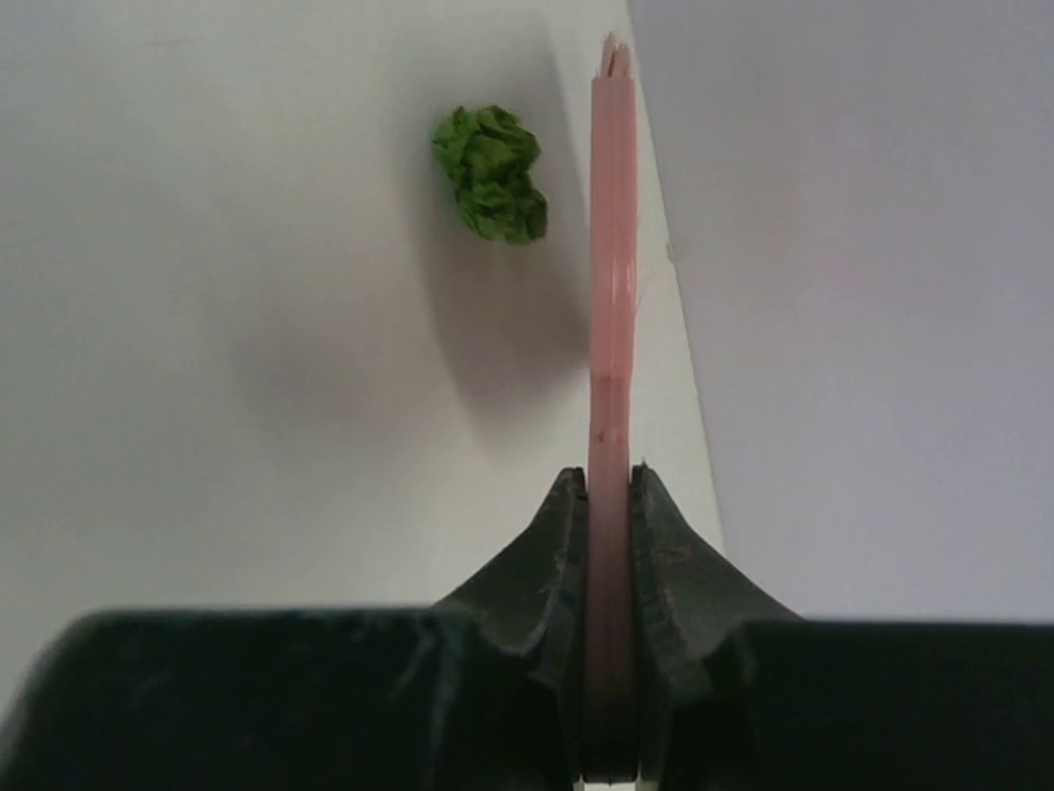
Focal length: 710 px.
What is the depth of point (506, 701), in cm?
4.4
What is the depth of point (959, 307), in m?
0.28
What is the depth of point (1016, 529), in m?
0.31
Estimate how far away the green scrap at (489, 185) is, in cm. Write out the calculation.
Real size ≈ 3.8 cm
Edge pixels: (481, 108), (496, 239)
Size in pixels = √((496 - 481)² + (239 - 108)²) = 132 px
Depth = focal length · real size / size in pixels = 710 · 3.8 / 132 = 20.4 cm
